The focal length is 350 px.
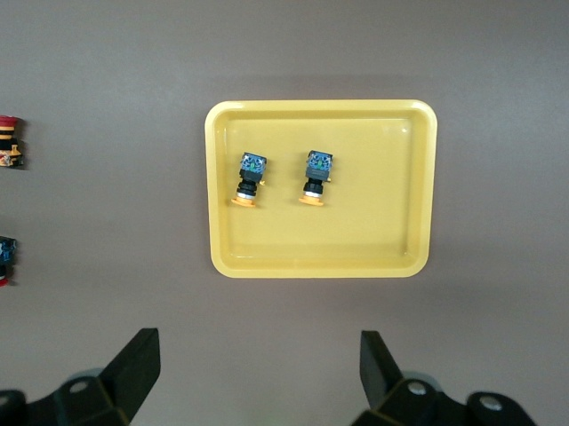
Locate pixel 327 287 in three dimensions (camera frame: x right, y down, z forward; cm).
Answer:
(6.7, 12.0, 56.5)

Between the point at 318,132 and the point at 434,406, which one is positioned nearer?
the point at 434,406

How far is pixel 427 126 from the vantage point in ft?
1.613

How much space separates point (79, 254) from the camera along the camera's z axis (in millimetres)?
562

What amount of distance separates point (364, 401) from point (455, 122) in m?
0.492

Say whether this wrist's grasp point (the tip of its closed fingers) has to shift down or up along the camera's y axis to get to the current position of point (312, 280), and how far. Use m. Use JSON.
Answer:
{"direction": "down", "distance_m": 0.049}

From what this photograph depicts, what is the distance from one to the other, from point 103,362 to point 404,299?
0.531 meters

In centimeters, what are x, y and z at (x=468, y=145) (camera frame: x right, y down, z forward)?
(27.6, -10.6, 52.1)

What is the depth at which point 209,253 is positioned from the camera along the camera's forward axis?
55.9cm

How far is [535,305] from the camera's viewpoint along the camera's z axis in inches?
22.24

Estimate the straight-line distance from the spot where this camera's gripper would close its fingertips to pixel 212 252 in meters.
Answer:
0.378

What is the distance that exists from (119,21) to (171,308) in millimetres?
451

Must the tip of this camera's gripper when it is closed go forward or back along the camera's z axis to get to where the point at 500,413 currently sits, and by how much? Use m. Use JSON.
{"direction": "back", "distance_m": 0.072}

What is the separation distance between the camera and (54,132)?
0.527 m

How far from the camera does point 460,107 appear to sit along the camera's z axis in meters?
0.511

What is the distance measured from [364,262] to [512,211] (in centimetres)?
24.7

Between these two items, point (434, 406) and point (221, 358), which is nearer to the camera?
point (434, 406)

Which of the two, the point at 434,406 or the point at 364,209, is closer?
the point at 434,406

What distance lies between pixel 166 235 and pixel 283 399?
0.352 metres

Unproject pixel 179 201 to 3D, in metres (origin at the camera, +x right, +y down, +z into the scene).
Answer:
(-0.170, -0.020, 0.545)

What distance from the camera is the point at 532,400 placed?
596 mm

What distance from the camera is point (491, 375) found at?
0.589m

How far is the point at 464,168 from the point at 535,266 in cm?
20.5

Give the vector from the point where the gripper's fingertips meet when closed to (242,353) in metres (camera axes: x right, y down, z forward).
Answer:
(-0.066, 0.180, 0.426)

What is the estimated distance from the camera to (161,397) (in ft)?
1.991
